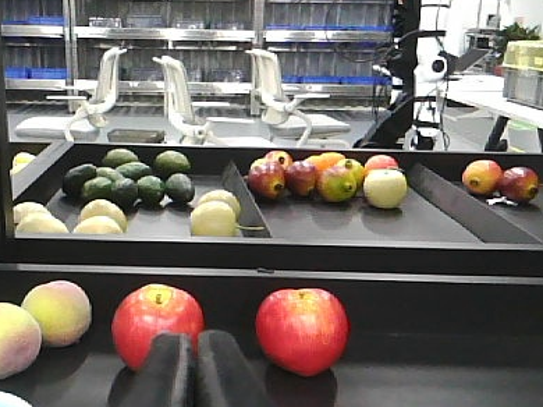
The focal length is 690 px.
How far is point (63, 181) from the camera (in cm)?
136.7
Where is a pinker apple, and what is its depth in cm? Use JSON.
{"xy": [301, 322], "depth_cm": 70.2}
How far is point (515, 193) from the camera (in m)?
1.39
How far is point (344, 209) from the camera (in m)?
1.36
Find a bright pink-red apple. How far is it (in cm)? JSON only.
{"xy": [156, 308], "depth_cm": 70.2}
